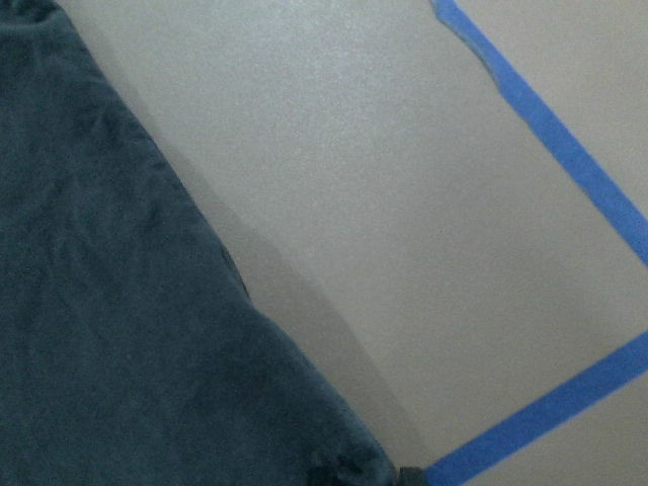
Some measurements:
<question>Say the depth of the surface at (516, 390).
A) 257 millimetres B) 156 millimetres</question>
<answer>B</answer>
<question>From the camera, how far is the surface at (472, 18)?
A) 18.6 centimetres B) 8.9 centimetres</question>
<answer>A</answer>
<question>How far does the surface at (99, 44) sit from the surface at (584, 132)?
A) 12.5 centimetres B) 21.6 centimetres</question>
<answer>B</answer>
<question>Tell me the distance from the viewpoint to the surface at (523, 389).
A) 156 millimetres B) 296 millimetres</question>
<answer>A</answer>
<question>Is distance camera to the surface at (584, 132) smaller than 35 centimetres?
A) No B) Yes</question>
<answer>B</answer>
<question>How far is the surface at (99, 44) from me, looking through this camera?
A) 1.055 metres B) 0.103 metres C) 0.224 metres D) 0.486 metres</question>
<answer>C</answer>
